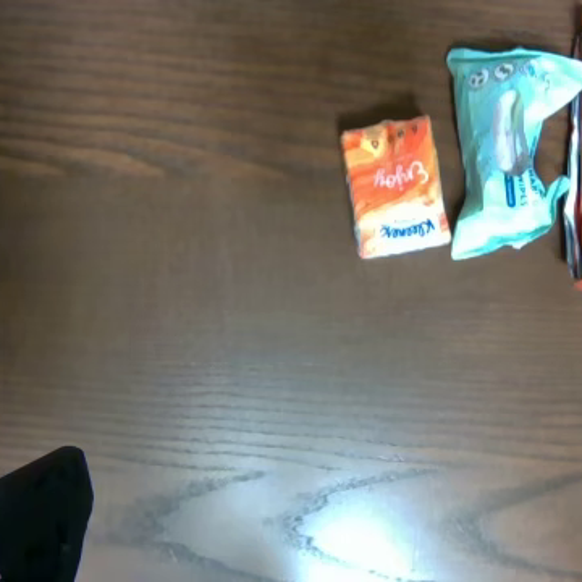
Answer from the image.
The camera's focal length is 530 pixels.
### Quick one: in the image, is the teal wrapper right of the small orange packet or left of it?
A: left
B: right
B

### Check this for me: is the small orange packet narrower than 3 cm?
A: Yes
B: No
B

